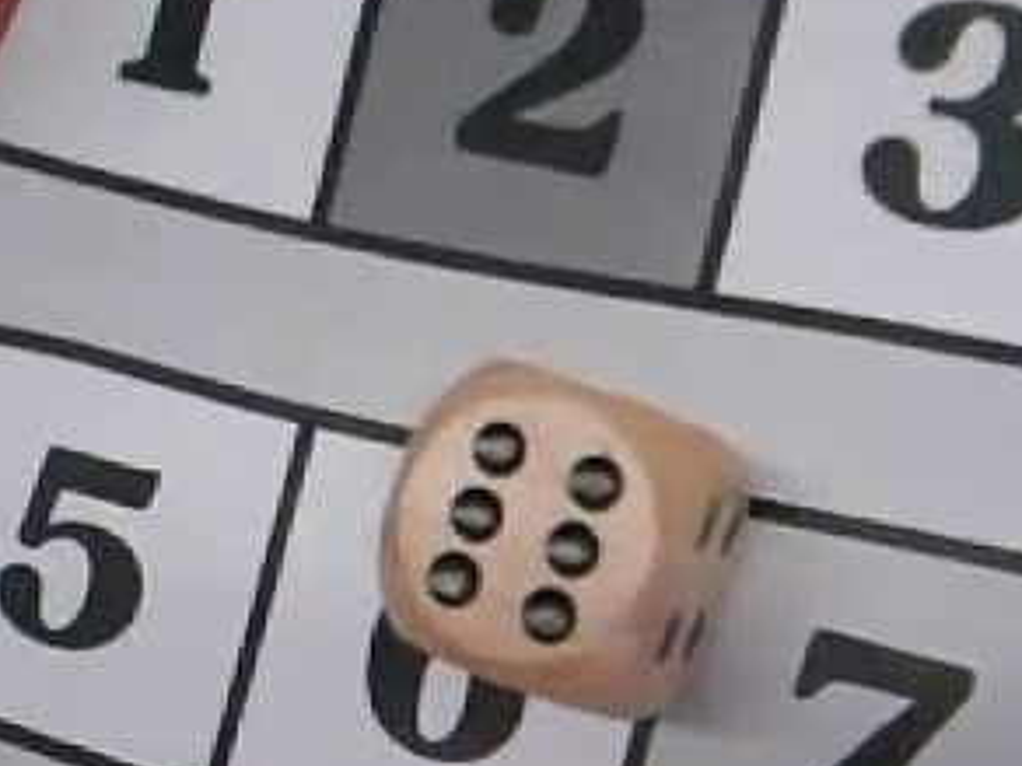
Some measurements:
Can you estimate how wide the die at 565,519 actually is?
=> 3.5 centimeters.
